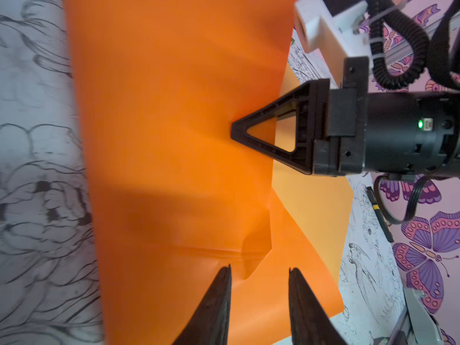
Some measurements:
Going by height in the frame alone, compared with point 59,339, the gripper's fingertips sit higher.
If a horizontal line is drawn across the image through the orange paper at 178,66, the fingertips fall below it.
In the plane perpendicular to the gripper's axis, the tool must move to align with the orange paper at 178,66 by 6.5 centimetres left and 8.6 centimetres up.
